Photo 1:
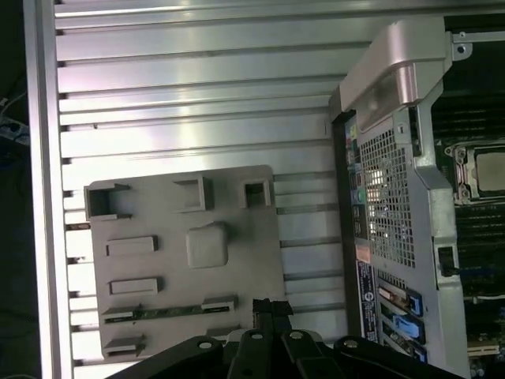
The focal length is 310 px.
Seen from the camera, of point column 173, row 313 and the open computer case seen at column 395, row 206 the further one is point column 173, row 313.
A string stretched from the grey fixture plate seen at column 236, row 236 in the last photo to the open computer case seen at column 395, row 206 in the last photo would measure 17.9 centimetres.
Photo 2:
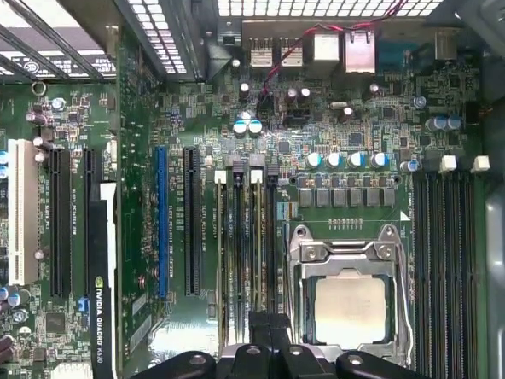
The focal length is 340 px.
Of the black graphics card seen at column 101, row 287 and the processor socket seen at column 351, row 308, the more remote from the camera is the processor socket.
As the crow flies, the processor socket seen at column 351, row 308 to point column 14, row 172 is 21.6 centimetres.
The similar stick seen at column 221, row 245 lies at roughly 20.7 centimetres from the camera.
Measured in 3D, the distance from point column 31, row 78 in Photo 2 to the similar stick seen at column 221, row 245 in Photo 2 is 15.5 centimetres.
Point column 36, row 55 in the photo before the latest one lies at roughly 37.5 centimetres from the camera.
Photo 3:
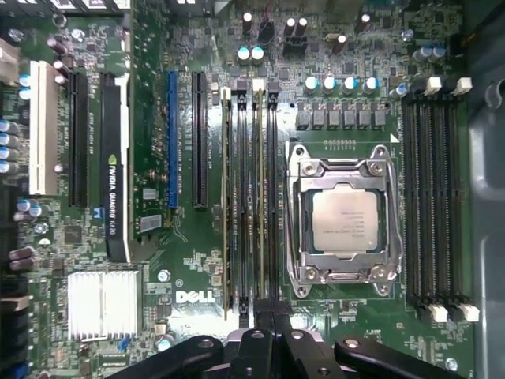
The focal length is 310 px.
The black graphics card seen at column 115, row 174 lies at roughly 14.2 centimetres from the camera.
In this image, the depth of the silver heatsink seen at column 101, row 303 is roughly 19.9 centimetres.
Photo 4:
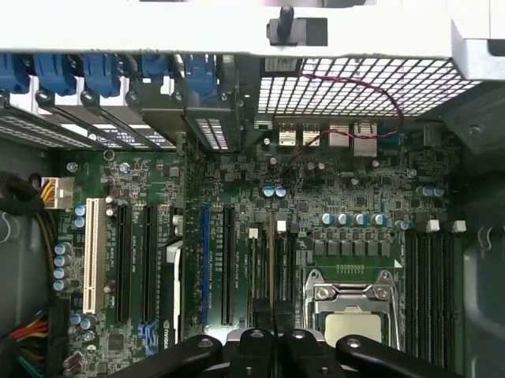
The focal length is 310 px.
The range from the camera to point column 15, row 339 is 19.5 centimetres.
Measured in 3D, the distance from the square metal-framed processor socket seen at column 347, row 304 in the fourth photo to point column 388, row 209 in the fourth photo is 8.1 centimetres.
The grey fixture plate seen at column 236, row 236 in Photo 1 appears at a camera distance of 36.6 centimetres.
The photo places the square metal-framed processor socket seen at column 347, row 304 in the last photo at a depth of 23.9 centimetres.
